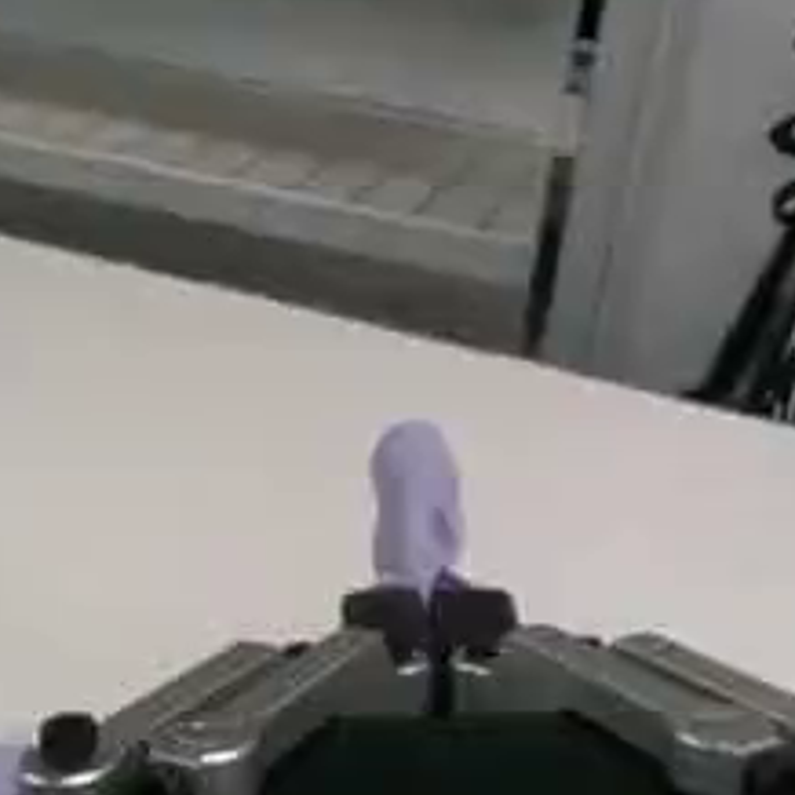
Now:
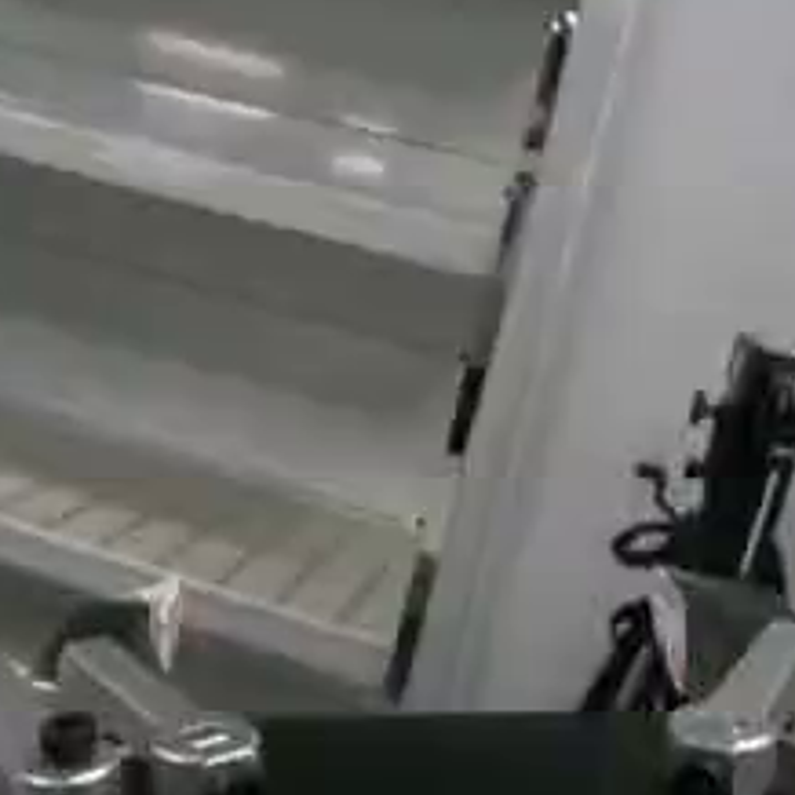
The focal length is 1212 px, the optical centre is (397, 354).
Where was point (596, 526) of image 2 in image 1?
[752, 126]
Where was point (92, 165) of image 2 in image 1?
out of view
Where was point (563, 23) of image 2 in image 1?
out of view
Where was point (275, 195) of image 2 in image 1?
out of view
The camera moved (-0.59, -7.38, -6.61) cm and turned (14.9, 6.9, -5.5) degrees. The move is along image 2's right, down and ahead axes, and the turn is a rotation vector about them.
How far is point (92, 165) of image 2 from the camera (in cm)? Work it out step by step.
Match in image 1: out of view, so can't triangulate
Estimated depth ~ 106.5 cm
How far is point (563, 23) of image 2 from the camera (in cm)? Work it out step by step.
Match in image 1: out of view, so can't triangulate
Estimated depth ~ 88.5 cm
